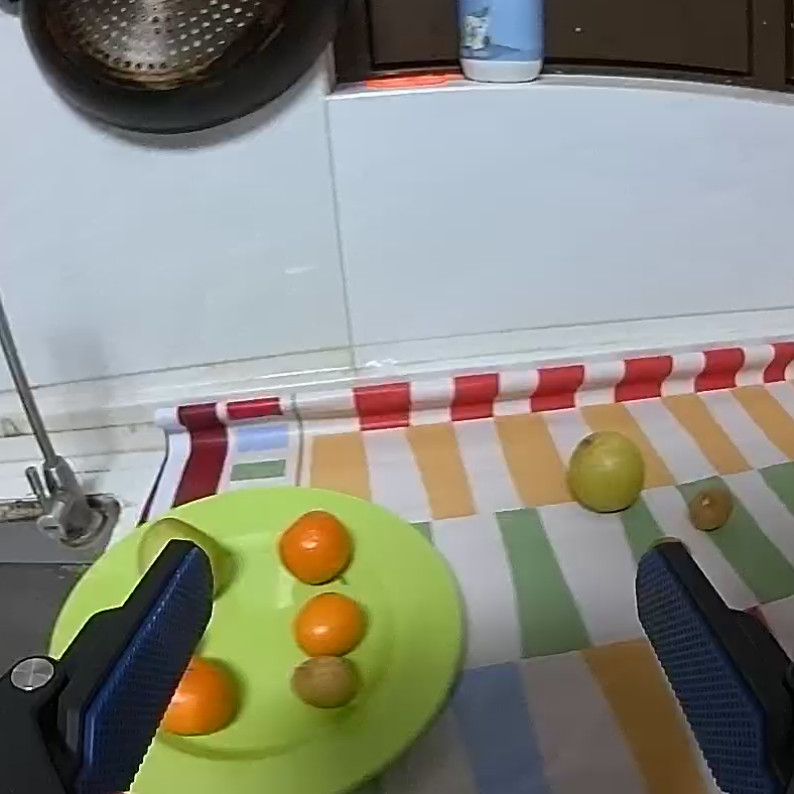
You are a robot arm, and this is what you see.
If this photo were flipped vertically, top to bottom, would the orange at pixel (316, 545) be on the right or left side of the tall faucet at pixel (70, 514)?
right
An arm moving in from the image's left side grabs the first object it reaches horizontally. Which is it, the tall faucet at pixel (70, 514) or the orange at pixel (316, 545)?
the tall faucet
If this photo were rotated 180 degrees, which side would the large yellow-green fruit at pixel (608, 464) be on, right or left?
left
